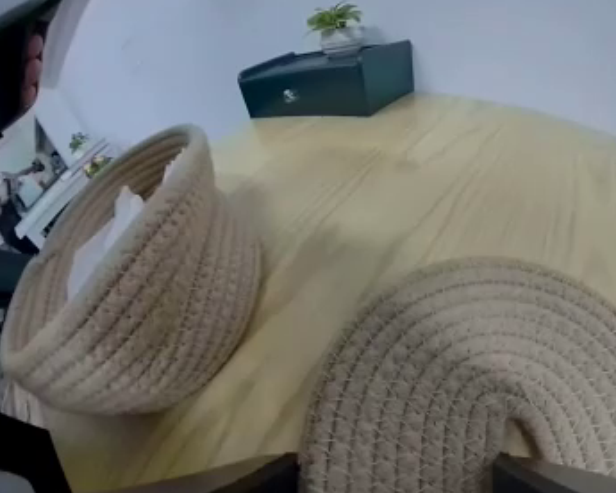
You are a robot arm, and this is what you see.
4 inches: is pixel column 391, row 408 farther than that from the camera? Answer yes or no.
No
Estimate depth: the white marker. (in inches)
Can't see any white marker
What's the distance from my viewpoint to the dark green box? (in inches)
14.0
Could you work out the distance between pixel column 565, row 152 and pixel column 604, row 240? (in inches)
5.6
